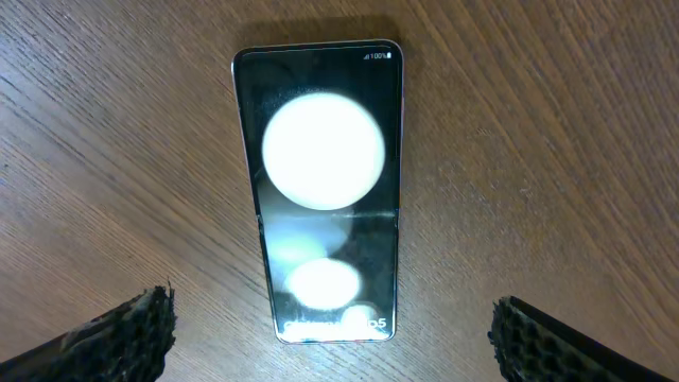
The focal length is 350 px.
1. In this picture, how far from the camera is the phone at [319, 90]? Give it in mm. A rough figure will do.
The camera is 146 mm from the phone.
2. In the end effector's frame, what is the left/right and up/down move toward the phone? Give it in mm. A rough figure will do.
Needs 8 mm left and 46 mm up to point at the phone.
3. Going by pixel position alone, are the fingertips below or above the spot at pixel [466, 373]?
The fingertips appear above the spot at pixel [466, 373] in the photo.
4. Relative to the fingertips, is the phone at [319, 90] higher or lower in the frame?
In the frame, the phone at [319, 90] appears higher than the fingertips.
